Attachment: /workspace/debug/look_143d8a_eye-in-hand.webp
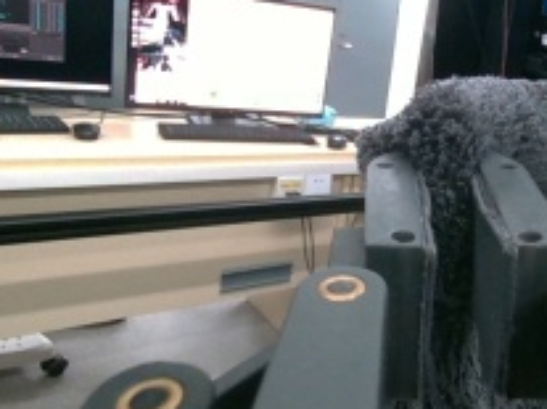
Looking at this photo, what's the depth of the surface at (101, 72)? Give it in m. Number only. 1.63
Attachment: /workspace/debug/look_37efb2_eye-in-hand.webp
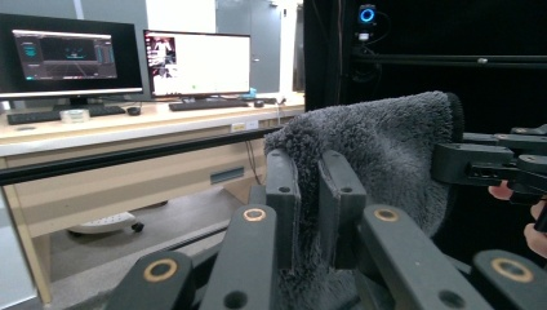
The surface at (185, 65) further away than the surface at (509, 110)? Yes.
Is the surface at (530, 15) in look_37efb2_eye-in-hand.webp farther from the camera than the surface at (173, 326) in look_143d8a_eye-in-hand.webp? No.
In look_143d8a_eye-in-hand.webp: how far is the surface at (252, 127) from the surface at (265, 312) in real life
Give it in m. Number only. 0.75
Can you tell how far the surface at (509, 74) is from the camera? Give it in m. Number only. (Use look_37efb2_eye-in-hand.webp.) 0.96
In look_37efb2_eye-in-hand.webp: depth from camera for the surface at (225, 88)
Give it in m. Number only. 1.74
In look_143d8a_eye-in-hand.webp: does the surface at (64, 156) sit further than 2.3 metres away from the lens No.
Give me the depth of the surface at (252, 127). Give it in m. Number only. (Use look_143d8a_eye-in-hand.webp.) 1.72
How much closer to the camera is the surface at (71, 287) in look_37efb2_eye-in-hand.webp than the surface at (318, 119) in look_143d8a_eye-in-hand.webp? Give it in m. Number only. 0.64
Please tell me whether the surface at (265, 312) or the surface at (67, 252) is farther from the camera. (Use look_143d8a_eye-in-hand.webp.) surface at (265, 312)
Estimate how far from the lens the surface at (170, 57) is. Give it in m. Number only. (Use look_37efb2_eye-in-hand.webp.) 1.52
